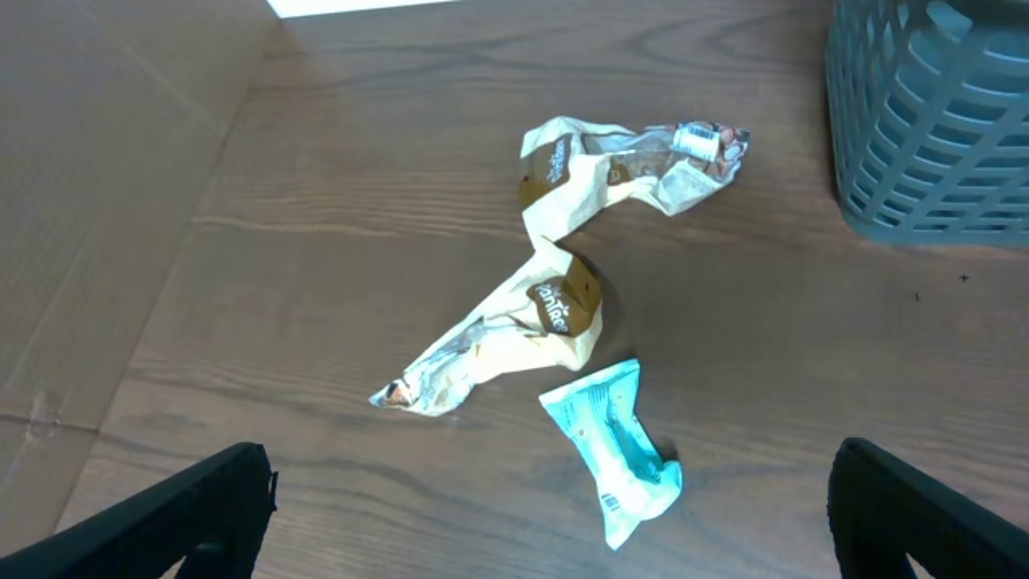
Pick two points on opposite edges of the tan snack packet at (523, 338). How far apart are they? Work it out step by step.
True size ≈ 17.5 cm
Edges: (442, 414), (591, 275)
Apparent size = √((591 - 442)² + (414 - 275)²) = 204 px
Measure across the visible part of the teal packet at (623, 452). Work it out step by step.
True size ≈ 11.3 cm
Edges: (587, 377), (653, 516)
Apparent size = √((653 - 587)² + (516 - 377)²) = 154 px
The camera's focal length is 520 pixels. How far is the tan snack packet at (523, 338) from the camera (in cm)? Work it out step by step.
Distance from the camera = focal length · true size / apparent size = 520 · 17.5 / 204 = 44.6 cm
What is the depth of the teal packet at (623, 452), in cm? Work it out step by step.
Distance from the camera = focal length · true size / apparent size = 520 · 11.3 / 154 = 38.2 cm
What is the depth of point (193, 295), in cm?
59.9
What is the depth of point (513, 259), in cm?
51.4
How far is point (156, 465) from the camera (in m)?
0.525
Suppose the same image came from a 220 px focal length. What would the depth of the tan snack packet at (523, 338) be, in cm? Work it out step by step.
Distance from the camera = focal length · true size / apparent size = 220 · 17.5 / 204 = 18.9 cm
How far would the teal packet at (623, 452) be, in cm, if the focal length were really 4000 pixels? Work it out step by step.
Distance from the camera = focal length · true size / apparent size = 4000 · 11.3 / 154 = 293.5 cm
